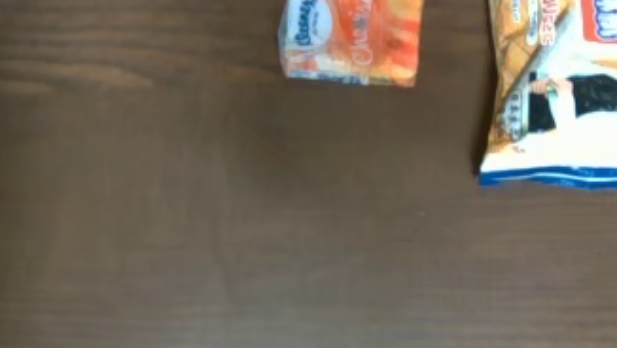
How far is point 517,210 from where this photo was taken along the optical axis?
0.341 meters

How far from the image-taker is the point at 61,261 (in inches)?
13.43

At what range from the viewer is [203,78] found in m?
0.360

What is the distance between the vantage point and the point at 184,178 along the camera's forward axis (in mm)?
349

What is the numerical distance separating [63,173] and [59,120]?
0.104 feet

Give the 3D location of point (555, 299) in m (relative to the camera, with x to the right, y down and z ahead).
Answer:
(0.133, 0.068, 0.332)

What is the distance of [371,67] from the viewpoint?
13.08 inches

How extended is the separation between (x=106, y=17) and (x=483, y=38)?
0.220 metres

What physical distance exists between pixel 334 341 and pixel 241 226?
3.21 inches

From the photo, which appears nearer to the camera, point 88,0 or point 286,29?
point 286,29

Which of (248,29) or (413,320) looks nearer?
(413,320)

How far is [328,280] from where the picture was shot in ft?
1.103

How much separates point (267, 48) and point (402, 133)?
92 mm

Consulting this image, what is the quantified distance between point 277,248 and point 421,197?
0.278 feet

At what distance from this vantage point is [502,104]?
0.330 meters

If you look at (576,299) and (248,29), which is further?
(248,29)

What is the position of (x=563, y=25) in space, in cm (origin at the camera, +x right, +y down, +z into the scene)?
(12.9, -7.5, 32.2)

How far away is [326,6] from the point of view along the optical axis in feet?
1.106

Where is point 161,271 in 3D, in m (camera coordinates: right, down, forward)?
(-0.082, 0.055, 0.339)

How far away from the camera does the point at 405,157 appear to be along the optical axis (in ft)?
1.142
